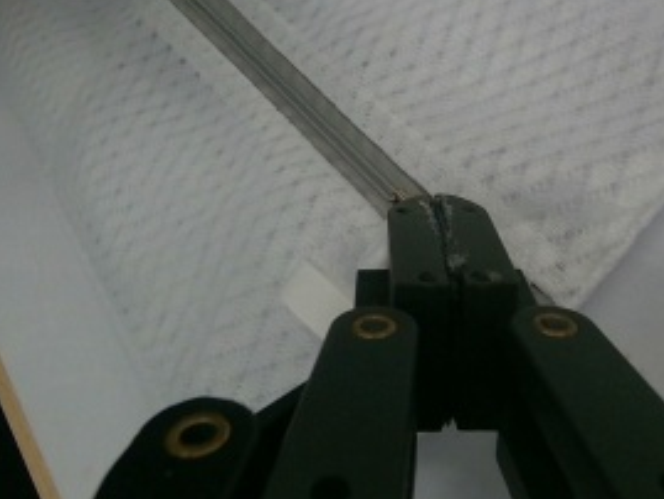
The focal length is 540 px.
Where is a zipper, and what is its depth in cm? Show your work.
Position in the image: (262, 67)
Endpoints: (249, 81), (277, 53)
Size in pixels = √((277 - 249)² + (81 - 53)²) = 40 px
Actual size ≈ 1.2 cm
Depth = focal length · actual size / size in pixels = 540 · 1.2 / 40 = 16.2 cm
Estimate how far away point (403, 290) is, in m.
0.076
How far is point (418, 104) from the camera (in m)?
0.138
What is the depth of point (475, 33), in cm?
14.0
